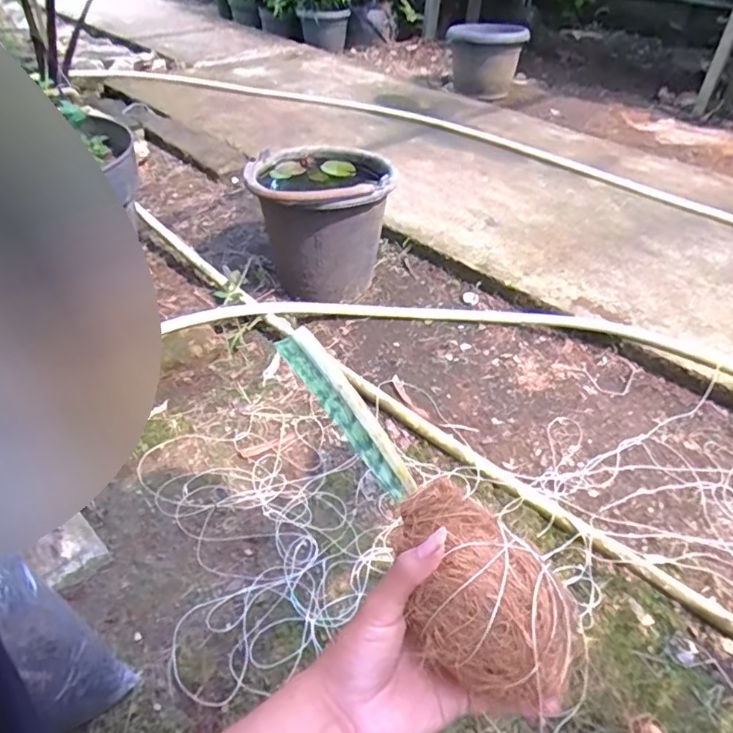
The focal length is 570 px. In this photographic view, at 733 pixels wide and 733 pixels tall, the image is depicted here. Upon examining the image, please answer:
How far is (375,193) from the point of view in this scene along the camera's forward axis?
0.999m

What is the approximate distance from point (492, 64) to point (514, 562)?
2345 mm

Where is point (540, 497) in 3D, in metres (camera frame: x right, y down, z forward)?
(0.239, 0.180, 0.777)

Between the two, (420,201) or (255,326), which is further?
(420,201)

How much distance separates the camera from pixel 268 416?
2.957 feet

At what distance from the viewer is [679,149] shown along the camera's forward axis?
189.5 centimetres

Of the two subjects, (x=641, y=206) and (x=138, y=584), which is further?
(x=641, y=206)

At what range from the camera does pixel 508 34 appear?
215.1 cm

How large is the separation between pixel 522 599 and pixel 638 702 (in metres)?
0.448

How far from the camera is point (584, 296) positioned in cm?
112.5

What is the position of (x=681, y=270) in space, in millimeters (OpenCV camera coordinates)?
(685, -208, 1227)

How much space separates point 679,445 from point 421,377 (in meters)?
0.423

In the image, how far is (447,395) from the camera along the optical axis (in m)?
0.965

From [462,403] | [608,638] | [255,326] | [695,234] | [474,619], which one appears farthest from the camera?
[695,234]

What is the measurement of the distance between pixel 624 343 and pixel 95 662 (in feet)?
3.077

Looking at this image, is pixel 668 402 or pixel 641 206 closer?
pixel 668 402

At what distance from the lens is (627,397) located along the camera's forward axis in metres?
0.961

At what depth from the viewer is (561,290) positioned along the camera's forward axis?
3.737 feet

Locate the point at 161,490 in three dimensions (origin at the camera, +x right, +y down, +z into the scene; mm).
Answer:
(-289, 174, 795)

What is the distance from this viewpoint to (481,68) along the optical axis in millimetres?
2234

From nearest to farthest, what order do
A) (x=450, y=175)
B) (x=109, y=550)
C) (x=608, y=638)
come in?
(x=608, y=638) → (x=109, y=550) → (x=450, y=175)

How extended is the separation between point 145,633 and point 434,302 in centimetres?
79.1

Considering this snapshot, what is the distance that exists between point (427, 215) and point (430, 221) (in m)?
0.024
